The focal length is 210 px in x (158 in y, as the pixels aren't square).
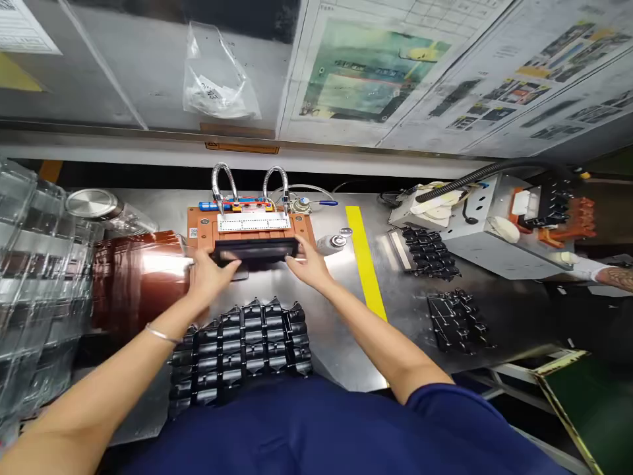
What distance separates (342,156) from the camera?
20.50 inches

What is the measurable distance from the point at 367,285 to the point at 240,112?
0.590m

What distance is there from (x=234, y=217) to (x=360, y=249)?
38.7cm

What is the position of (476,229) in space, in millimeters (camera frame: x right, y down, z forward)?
(426, -31, 617)

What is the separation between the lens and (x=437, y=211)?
2.132 ft

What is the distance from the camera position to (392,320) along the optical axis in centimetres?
60.9

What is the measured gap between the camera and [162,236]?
0.481 meters

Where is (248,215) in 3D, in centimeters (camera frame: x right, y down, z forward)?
(-16.5, -7.1, 48.1)

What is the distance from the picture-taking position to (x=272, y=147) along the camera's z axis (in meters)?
0.417

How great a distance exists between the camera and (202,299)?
0.311 metres

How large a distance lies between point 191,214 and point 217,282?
299 millimetres

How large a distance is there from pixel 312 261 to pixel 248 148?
334 millimetres

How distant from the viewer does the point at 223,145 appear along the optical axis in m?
0.396

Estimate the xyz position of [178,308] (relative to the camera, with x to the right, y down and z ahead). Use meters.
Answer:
(-0.212, 0.145, 0.298)

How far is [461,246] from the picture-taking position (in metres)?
0.693

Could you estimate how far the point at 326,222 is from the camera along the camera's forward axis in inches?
27.82
